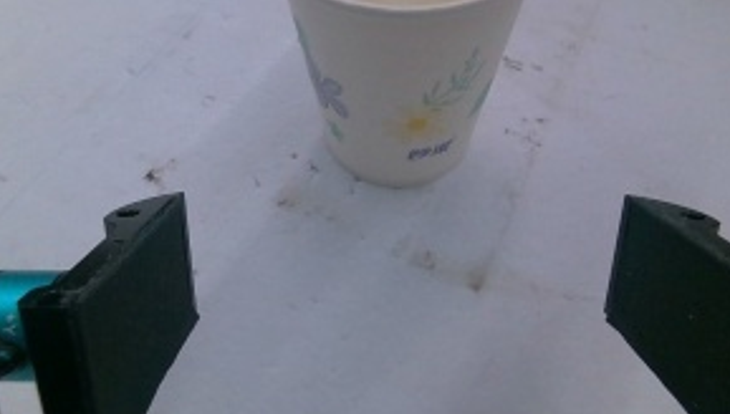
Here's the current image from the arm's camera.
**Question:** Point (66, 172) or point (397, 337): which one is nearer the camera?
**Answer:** point (397, 337)

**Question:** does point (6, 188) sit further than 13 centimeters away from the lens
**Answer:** yes

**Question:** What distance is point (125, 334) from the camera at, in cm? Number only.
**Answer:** 7.7

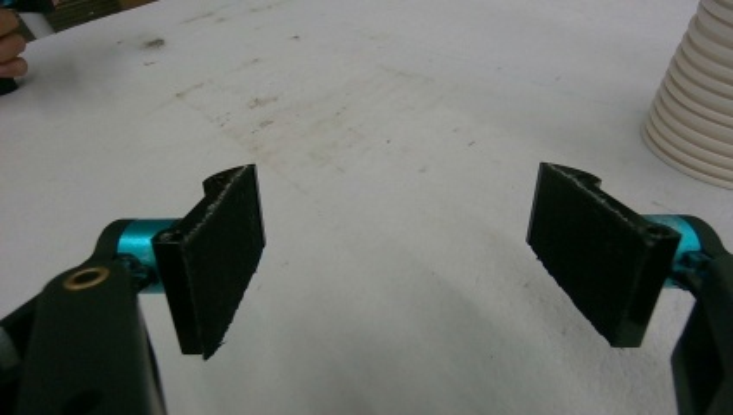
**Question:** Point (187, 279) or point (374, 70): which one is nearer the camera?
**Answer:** point (187, 279)

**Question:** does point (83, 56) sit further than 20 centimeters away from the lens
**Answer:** yes

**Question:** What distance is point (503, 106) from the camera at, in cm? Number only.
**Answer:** 21.9

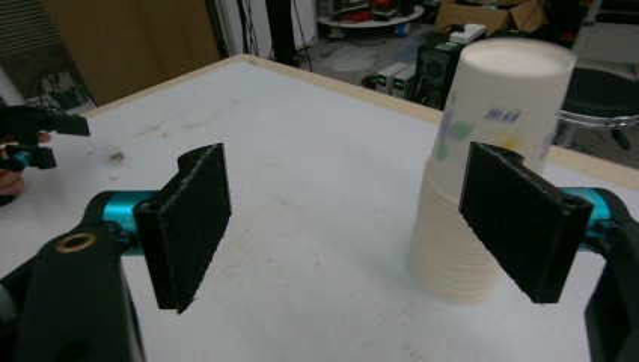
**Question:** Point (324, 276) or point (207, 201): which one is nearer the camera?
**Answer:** point (207, 201)

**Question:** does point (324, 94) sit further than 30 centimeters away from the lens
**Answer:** yes

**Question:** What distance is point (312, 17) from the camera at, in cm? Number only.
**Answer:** 289.8

